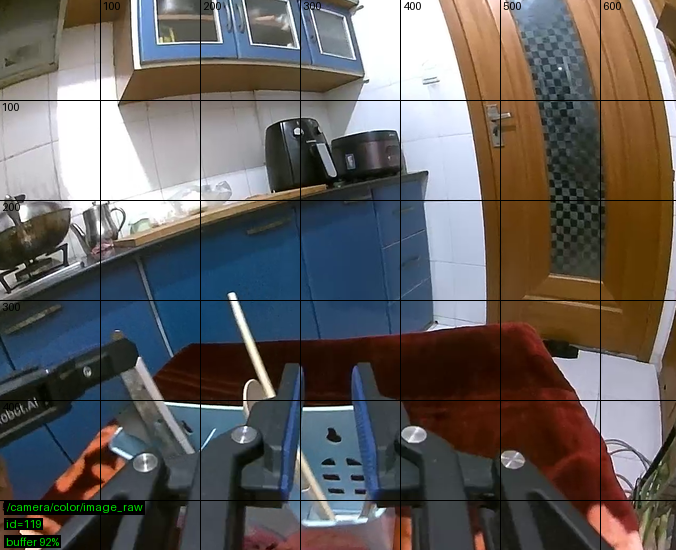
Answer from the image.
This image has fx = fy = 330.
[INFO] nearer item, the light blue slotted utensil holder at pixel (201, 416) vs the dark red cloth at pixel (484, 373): the light blue slotted utensil holder
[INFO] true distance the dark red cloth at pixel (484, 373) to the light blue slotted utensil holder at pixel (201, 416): 29.8 cm
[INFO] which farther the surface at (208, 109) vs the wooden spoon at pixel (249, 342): the surface at (208, 109)
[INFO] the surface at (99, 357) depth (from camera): 13.2 cm
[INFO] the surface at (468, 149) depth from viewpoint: 126.2 cm
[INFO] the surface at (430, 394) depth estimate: 33.2 cm
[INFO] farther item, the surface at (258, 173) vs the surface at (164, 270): the surface at (258, 173)
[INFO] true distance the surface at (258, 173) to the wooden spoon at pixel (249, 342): 133.0 cm
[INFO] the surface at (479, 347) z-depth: 38.7 cm
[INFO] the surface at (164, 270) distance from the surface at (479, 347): 65.7 cm
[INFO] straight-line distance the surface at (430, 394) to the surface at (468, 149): 123.6 cm
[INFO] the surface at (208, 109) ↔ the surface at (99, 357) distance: 135.5 cm
